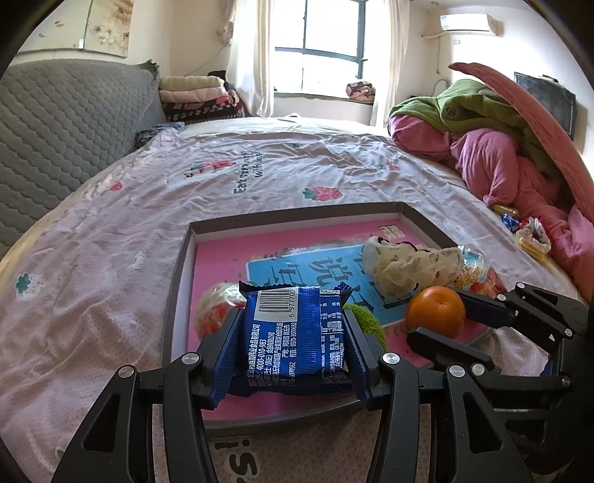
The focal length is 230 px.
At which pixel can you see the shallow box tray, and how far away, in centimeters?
(178, 275), 19.0 centimeters

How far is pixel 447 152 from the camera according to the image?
0.654 meters

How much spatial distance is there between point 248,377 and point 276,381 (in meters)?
0.012

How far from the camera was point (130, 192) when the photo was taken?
369 millimetres

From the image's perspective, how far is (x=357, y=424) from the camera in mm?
115

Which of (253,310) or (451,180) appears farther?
(451,180)

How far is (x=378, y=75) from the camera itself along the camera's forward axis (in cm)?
213.8

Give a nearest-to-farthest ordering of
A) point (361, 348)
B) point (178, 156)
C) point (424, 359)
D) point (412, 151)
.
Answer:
point (361, 348)
point (424, 359)
point (178, 156)
point (412, 151)

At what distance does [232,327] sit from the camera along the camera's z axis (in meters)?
0.099

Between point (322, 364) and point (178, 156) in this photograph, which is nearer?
point (322, 364)

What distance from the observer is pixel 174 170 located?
1.478 feet

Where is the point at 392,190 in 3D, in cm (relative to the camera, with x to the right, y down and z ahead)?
(20.3, -13.3, 42.5)

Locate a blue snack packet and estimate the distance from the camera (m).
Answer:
[295,340], 0.099 m

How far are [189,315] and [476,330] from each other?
0.868 ft

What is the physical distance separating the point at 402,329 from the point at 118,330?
9.88 inches

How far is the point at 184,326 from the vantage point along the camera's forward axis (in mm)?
167

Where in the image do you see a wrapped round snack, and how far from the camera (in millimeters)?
[214,310], 130 millimeters

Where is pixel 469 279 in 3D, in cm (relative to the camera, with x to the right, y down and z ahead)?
(15.5, 2.2, 15.8)

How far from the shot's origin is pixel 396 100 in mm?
2266

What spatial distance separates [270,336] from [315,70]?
3615 millimetres
